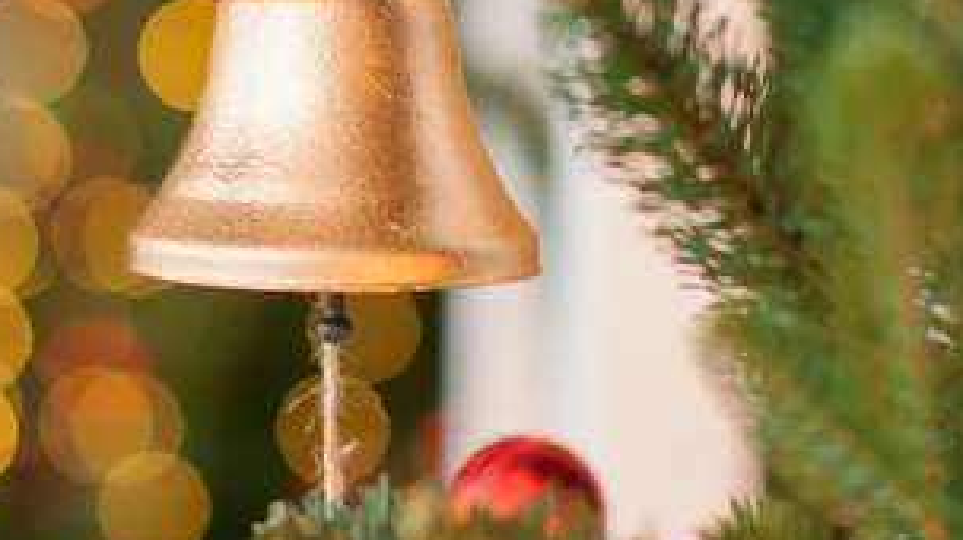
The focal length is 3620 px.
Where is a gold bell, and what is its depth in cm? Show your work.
Position in the image: (335, 157)
Endpoints: (179, 154), (491, 160)
Size in pixels = √((491 − 179)² + (160 − 154)²) = 312 px
Real size ≈ 5.8 cm
Distance from the camera = focal length × real size ÷ size in pixels = 3620 × 5.8 ÷ 312 = 67.3 cm
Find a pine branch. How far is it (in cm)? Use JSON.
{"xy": [675, 119], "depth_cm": 56.9}
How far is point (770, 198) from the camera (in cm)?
56.8
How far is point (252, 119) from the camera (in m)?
0.678
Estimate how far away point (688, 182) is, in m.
0.573
